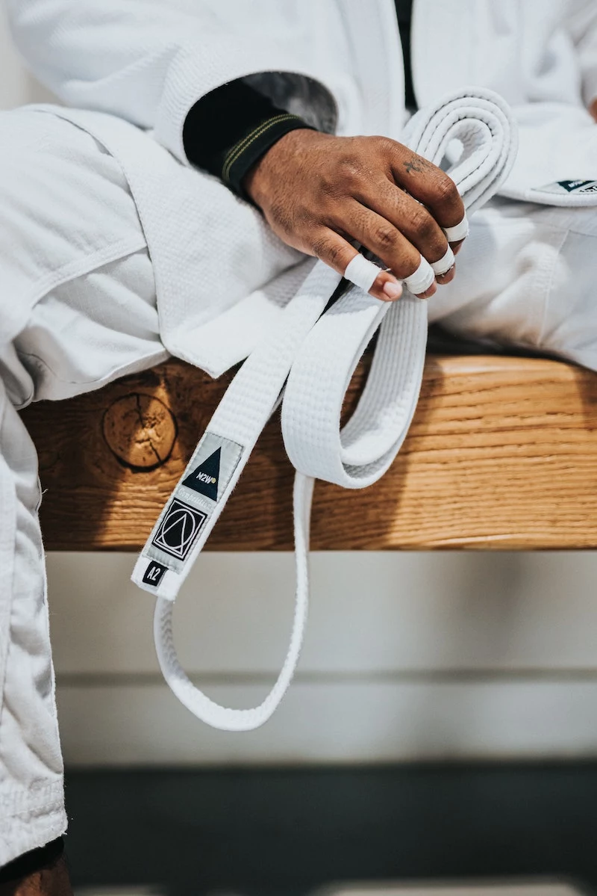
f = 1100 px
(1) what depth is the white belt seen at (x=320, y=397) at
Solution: 87.0 centimeters
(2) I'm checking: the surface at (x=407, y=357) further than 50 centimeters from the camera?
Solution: yes
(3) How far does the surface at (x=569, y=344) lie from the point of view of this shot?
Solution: 100.0 centimeters
